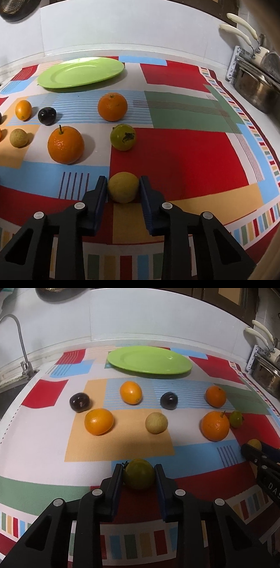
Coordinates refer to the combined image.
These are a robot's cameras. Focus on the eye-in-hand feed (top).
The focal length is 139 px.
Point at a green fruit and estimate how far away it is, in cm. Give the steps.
Location: (123, 136)
Edges: (122, 123), (122, 151)
Apparent size = 151 - 123 = 28 px
Physical size ≈ 3.0 cm
Depth = focal length * physical size / apparent size = 139 * 3.0 / 28 = 14.9 cm
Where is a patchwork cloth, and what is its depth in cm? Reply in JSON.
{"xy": [177, 158], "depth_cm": 15.4}
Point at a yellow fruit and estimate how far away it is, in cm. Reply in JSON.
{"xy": [123, 186], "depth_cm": 10.6}
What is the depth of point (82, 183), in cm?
13.0
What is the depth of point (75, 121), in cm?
19.2
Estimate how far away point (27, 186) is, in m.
0.120
